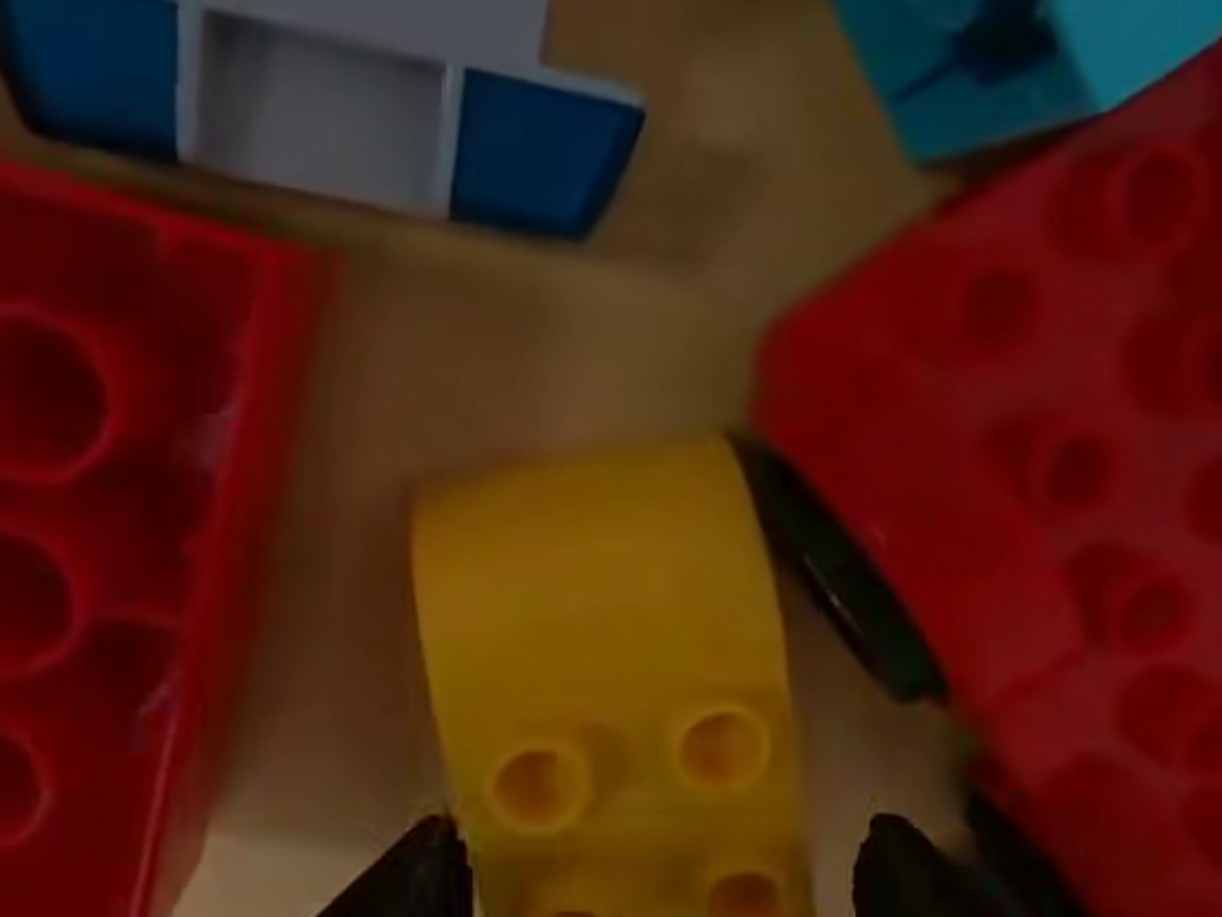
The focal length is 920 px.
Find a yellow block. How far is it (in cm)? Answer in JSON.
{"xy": [609, 680], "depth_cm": 8.2}
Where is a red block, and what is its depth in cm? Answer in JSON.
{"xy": [97, 351], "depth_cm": 6.9}
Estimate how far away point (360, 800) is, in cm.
10.5
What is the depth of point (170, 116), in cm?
7.4
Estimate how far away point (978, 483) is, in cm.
7.7
